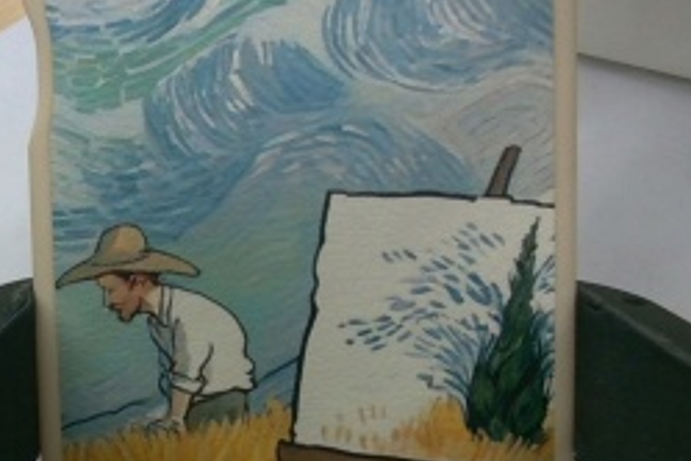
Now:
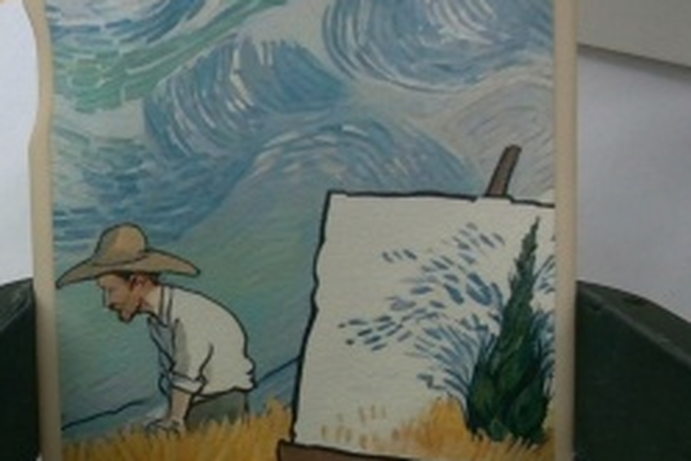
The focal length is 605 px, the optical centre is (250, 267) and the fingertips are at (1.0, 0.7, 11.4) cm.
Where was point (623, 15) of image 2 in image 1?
[650, 31]
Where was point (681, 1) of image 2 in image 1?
out of view
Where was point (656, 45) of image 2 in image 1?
[684, 63]
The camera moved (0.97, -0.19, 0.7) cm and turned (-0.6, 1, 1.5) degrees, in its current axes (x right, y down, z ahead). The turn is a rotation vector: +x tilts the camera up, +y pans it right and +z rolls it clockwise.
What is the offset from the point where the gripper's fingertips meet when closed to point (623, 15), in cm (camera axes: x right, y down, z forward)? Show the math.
Match in image 1: (650, 31)
Lens distortion: small, but there's too little parallax to triangulate reliably
Depth ≈ 23.2 cm
Right of the camera ≈ 14.5 cm
Down from the camera ≈ -9.8 cm
Offset = (right, down, depth) - fingertips = (14.5, -9.8, 23.2) - (1.0, 0.7, 11.4) = (13.5, -10.5, 11.8) cm
Would closing now pinch that exact spot? no
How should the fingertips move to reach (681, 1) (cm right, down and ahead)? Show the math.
Match in image 1: out of view, so can't triangulate
Depth ≈ 21.6 cm
Right of the camera ≈ 15.6 cm
Down from the camera ≈ -9.6 cm
Offset = (right, down, depth) - fingertips = (15.6, -9.6, 21.6) - (1.0, 0.7, 11.4) = (14.6, -10.3, 10.2) cm
Would closing now pinch that exact spot? no
